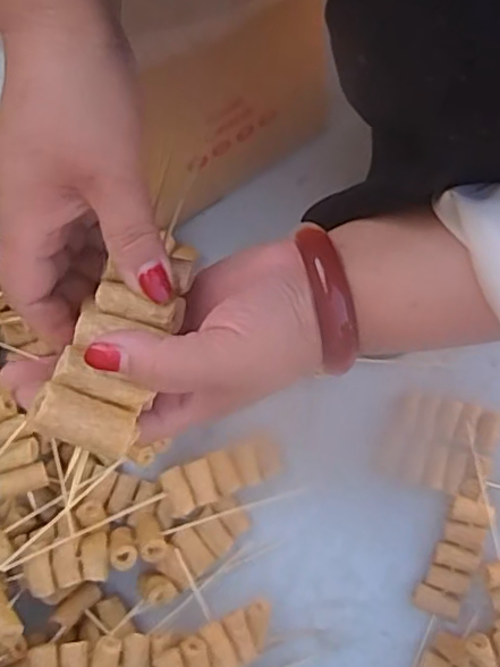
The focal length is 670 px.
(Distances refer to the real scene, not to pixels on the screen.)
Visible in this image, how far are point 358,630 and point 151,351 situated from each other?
391mm

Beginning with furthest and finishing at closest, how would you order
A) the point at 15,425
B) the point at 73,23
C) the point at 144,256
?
the point at 15,425 → the point at 144,256 → the point at 73,23

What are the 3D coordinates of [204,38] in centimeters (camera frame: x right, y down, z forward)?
(-2.6, -17.9, 40.7)

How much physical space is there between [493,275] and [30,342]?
44.5 centimetres

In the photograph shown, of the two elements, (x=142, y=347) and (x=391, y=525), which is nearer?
(x=142, y=347)

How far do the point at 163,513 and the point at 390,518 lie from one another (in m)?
0.190

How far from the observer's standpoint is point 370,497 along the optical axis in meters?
0.578

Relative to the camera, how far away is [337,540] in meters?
0.573

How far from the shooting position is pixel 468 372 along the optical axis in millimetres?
589

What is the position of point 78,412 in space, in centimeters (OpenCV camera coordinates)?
(-6.3, 2.9, 26.5)

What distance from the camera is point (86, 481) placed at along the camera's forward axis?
0.553m

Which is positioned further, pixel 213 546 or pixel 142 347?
pixel 213 546

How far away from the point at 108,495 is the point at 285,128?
34.2 centimetres

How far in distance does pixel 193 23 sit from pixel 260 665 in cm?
46.8

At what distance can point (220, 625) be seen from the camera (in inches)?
20.08

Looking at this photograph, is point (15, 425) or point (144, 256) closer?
point (144, 256)

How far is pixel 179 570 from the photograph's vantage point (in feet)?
1.802

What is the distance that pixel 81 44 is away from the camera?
0.263 meters

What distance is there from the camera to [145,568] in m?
0.548

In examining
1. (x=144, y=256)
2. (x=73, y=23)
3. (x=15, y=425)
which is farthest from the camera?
(x=15, y=425)

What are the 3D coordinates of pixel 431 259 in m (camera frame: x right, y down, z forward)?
(0.076, -0.031, 0.270)

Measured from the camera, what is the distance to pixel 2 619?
484mm

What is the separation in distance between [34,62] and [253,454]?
0.383 m
